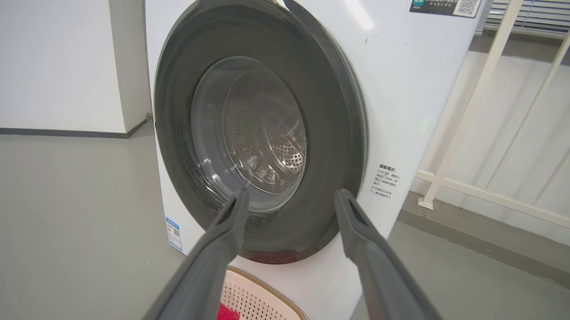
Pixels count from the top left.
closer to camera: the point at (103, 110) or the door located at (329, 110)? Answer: The door located at (329, 110).
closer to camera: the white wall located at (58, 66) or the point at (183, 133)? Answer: The point at (183, 133).
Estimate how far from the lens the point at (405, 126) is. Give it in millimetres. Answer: 279 mm.
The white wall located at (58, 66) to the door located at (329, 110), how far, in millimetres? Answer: 1962 mm.
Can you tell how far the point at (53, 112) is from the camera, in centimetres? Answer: 155 cm.
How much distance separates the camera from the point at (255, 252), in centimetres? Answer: 44 cm.
